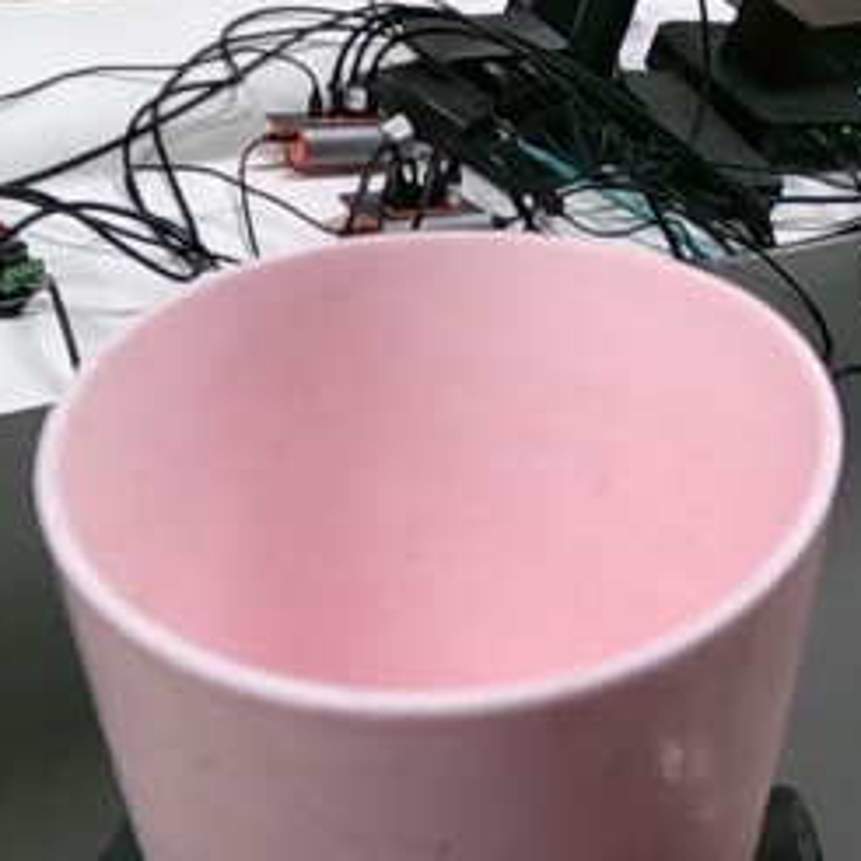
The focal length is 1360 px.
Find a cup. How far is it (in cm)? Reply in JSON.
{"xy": [432, 526], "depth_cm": 15.5}
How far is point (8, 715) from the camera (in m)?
0.57
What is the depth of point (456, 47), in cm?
109.8
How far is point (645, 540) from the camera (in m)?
0.14
